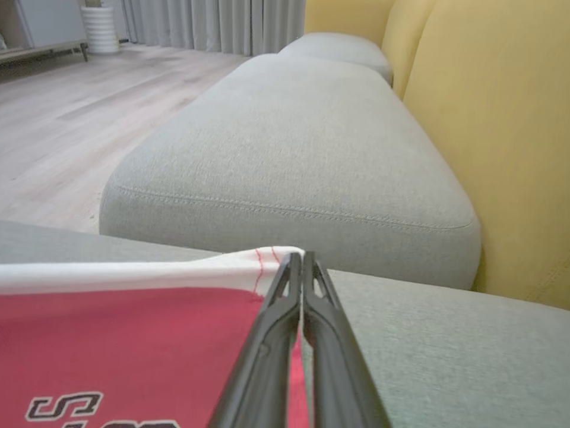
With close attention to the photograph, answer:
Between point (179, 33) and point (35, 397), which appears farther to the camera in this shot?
point (179, 33)

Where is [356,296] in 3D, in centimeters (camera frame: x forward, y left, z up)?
(22.6, -5.7, -6.6)

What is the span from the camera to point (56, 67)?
230.2cm

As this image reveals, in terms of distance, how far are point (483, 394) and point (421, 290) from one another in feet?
0.312

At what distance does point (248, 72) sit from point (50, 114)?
3.989 feet

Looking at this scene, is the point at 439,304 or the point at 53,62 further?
the point at 53,62

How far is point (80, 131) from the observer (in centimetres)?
135.5

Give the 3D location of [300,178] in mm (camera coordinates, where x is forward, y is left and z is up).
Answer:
(405, -22, 49)

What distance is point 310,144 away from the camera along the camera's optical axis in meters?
0.474

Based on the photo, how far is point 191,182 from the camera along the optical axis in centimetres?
39.8

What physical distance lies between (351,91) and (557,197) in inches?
22.76

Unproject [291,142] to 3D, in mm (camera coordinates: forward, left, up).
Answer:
(472, -10, 112)

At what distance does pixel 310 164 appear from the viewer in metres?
0.426

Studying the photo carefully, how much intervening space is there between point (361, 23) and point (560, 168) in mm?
2305

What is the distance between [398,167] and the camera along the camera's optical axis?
1.481 ft

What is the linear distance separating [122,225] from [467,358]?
0.411m

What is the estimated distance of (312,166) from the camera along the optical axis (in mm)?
424

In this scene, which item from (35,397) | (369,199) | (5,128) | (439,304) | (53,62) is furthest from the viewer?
(53,62)

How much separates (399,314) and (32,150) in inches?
58.85

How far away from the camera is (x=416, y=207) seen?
386 millimetres

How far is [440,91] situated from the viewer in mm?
771

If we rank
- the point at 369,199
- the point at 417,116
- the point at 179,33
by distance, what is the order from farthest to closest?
the point at 179,33 → the point at 417,116 → the point at 369,199

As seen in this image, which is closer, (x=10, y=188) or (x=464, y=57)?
(x=464, y=57)
